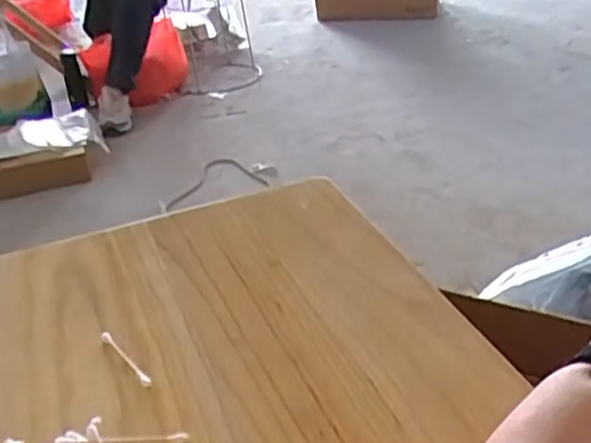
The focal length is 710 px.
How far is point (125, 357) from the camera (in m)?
0.480
